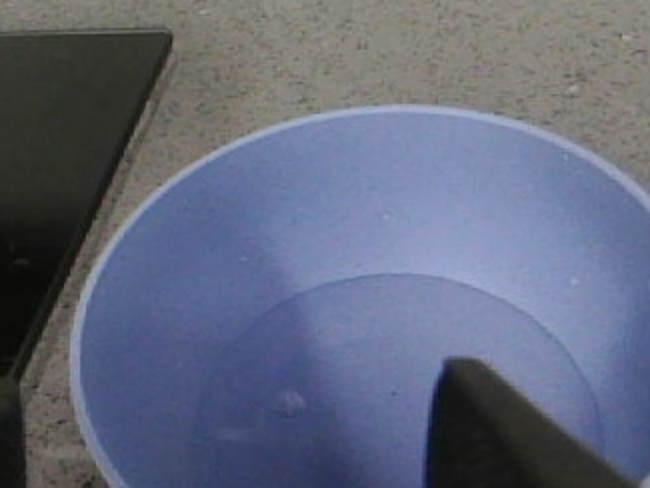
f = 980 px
- camera range to the spot at pixel (193, 81): 17.3 inches
- the spot at pixel (193, 81)–the spot at pixel (431, 343) distance: 7.7 inches
- the spot at pixel (135, 459) distance from lens: 9.6 inches
- camera proximity the spot at pixel (17, 423) vs the spot at pixel (403, 359): the spot at pixel (17, 423)
